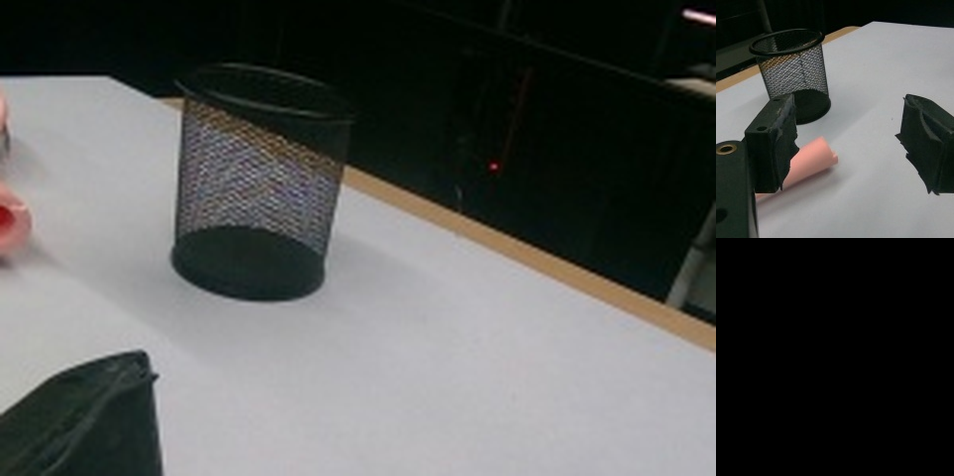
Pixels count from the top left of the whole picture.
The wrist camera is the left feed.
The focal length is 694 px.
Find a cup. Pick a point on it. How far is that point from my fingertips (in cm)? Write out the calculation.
Where the fingertips would meet: pixel (466, 374), depth ≈ 11.2 cm
Cup: pixel (259, 176), depth ≈ 32.2 cm
Forward = object depth − fingertip depth = 32.2 − 11.2 = 21.0 cm
Right of the fingertips ≈ -8.0 cm
Down from the fingertips ≈ -8.0 cm
Straight-line distance = √(forward² + right² + down²) = √(21.0² + (-8.0)² + (-8.0)²) = 23.9 cm
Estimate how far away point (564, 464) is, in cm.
29.2
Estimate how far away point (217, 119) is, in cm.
31.1
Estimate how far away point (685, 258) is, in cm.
164.6
